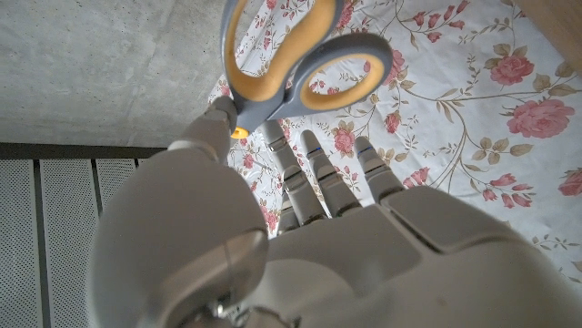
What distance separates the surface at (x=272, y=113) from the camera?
That's 5.2 in.
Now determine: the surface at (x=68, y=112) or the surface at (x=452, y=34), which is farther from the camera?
The surface at (x=68, y=112) lies farther out.
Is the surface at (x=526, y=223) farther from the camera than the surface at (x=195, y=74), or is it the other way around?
That's the surface at (x=195, y=74).
